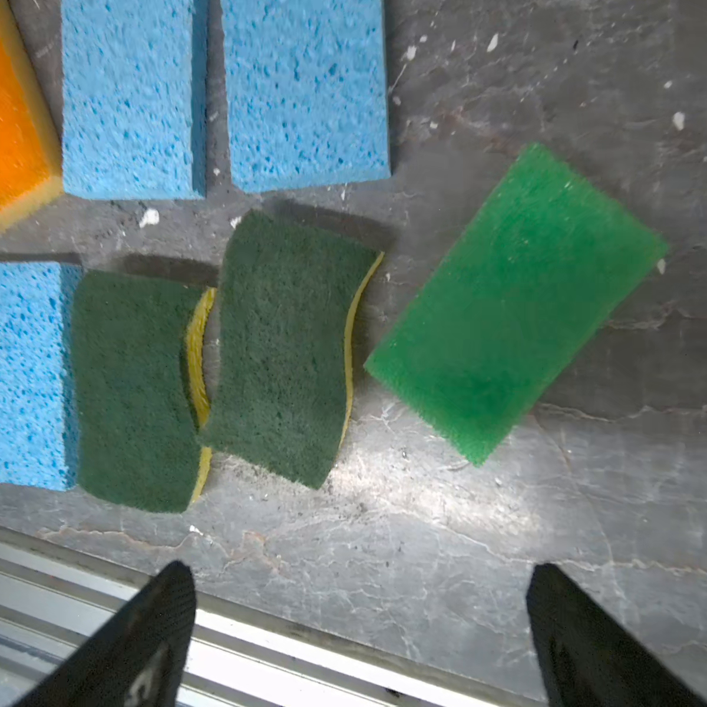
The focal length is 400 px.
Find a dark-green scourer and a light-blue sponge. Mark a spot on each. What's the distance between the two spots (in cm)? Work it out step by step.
Dark-green scourer: pixel (287, 349), depth ≈ 18.4 cm
Light-blue sponge: pixel (12, 374), depth ≈ 22.5 cm
Offset in the image plane ≈ 16.4 cm
Depth offset = 22.5 − 18.4 = 4.1 cm
Distance = √(offset in the image plane² + depth offset²) = √(16.4² + 4.1²) = 16.9 cm
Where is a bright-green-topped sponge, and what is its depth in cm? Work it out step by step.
Pixel: (514, 306)
Opposite edges: (451, 248), (574, 358)
Apparent span = √((574 − 451)² + (358 − 248)²) = 165 px
Actual span ≈ 6.7 cm
Depth = focal length × actual span ÷ apparent span = 400 × 6.7 ÷ 165 = 16.2 cm
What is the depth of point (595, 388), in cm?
18.1
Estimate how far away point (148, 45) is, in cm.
19.4
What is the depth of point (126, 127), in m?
0.200
